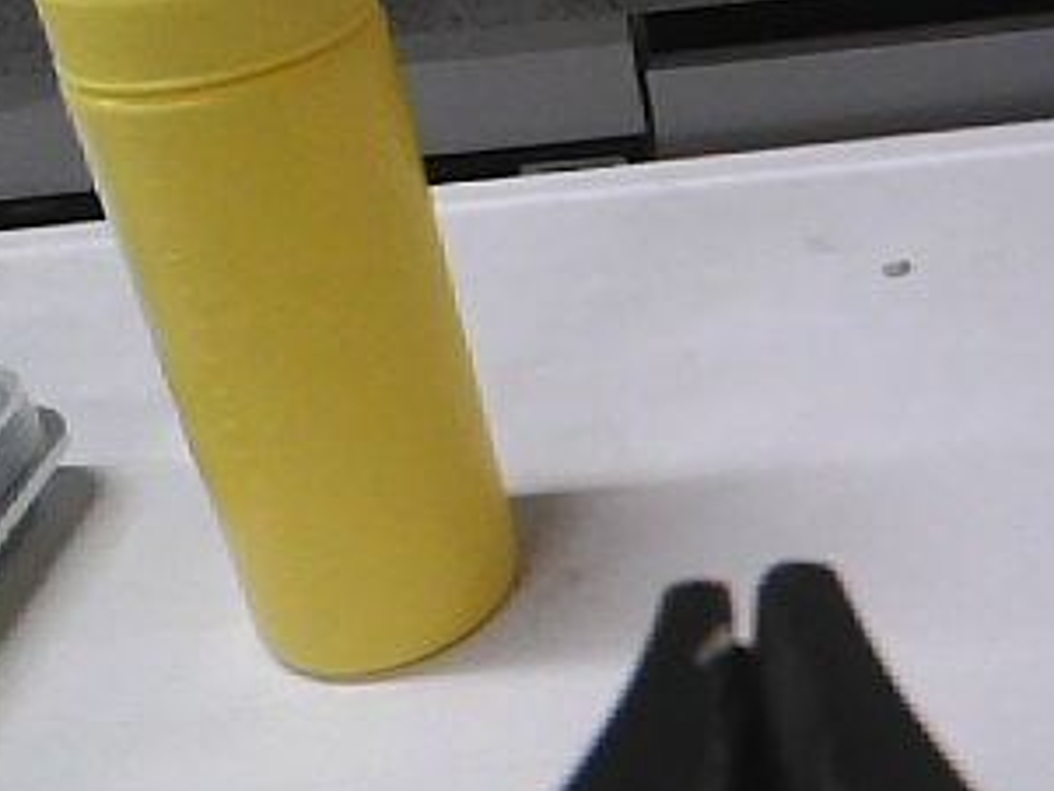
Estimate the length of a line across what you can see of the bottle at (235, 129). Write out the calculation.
Physical size ≈ 5.9 cm
Edge pixels: (97, 175), (396, 76)
Apparent size = √((396 − 97)² + (175 − 76)²) = 315 px
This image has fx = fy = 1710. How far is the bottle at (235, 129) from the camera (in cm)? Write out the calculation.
Distance from the camera = focal length × physical size / apparent size = 1710 × 5.9 / 315 = 32.0 cm
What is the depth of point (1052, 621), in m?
0.365
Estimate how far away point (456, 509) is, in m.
0.363
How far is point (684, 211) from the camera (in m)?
0.553
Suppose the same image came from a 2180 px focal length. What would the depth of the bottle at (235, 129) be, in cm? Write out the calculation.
Distance from the camera = focal length × physical size / apparent size = 2180 × 5.9 / 315 = 40.8 cm
